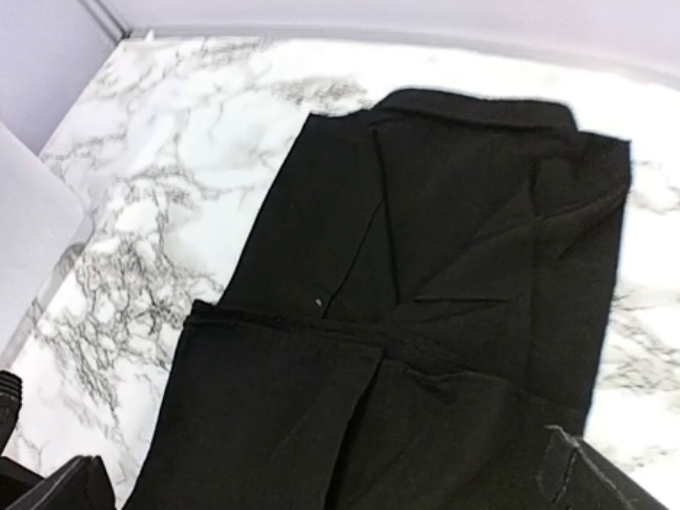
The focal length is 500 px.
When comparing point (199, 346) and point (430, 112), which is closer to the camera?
point (199, 346)

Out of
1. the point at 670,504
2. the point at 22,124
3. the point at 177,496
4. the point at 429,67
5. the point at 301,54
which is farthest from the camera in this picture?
the point at 22,124

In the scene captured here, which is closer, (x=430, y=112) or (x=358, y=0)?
(x=430, y=112)

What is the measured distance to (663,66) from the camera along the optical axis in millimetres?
339

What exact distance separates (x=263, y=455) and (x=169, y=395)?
0.086m

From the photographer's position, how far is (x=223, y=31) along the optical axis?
0.558 meters

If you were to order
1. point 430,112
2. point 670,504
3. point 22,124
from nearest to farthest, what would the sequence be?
point 670,504, point 430,112, point 22,124

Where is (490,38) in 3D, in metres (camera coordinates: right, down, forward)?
(0.139, -0.195, 0.413)

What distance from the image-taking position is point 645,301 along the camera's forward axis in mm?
279

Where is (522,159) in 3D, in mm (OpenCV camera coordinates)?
(130, -67, 336)

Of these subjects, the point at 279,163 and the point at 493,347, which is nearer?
the point at 493,347

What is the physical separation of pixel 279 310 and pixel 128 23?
0.584 meters

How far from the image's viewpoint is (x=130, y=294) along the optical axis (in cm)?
41.7

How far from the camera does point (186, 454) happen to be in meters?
0.313

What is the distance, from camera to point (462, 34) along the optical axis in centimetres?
42.5

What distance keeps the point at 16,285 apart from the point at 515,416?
438 millimetres

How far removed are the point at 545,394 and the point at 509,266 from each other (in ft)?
0.274

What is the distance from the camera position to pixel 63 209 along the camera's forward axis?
429 mm

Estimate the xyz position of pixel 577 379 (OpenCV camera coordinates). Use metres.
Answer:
(0.141, 0.074, 0.268)

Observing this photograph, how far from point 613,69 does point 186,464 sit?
45.0cm

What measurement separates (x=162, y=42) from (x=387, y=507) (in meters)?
0.607

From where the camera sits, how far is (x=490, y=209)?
329 mm

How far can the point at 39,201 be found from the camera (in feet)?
1.305
